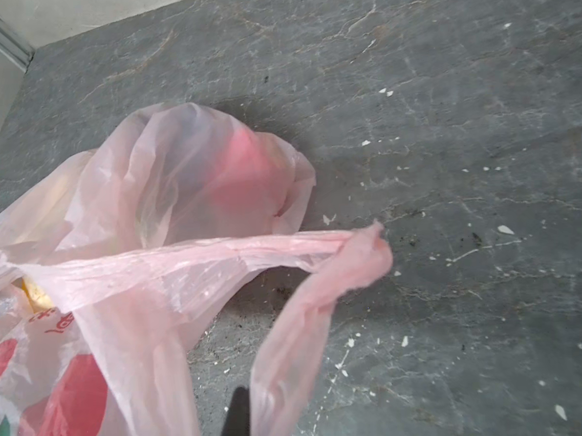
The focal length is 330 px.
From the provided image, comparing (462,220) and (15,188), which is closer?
(462,220)

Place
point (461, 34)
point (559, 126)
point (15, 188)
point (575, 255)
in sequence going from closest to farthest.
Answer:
point (575, 255) < point (559, 126) < point (461, 34) < point (15, 188)

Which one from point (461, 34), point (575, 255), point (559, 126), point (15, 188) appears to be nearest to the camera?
point (575, 255)

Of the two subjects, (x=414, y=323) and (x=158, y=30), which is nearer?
(x=414, y=323)

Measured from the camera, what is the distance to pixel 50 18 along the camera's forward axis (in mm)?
554

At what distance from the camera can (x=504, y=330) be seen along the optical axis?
22.9cm

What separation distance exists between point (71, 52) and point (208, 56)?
0.310 metres

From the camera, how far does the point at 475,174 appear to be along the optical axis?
0.883 ft

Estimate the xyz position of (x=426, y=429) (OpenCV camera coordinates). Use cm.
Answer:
(8.5, 12.6, 22.0)

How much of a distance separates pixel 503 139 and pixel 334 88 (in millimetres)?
152

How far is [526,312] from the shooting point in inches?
9.02

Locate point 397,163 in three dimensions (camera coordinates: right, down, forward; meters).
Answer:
(0.088, -0.043, 0.290)

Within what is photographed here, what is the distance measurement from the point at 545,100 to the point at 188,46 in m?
0.395

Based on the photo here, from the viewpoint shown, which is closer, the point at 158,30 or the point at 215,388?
the point at 215,388

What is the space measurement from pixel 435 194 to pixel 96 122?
43.9 cm

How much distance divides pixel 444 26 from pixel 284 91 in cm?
16.0

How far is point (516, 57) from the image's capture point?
294 millimetres

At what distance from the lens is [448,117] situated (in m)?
0.292

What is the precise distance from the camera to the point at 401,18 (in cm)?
34.4

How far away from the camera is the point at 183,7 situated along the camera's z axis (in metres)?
0.470

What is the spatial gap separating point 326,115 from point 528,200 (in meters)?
0.174

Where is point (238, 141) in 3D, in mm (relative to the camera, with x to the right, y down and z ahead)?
(-42, -55, 250)

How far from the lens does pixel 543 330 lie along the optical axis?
0.735 ft
